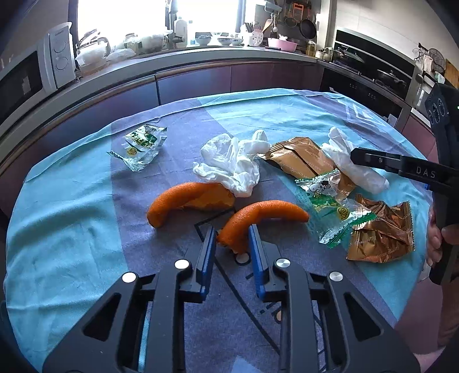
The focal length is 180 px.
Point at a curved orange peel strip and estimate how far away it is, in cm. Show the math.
Position in the image: (201, 196)
Opposite edges: (147, 211), (227, 189)
Size in the image = sqrt((227 - 147)^2 + (211 - 189)^2) = 83 px
Real size: about 6.7 cm
Depth = focal length * real size / size in the image = 180 * 6.7 / 83 = 14.5 cm
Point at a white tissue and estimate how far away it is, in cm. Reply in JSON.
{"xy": [338, 148], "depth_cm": 17.3}
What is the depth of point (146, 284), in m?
0.067
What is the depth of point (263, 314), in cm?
9.7
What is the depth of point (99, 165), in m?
0.186
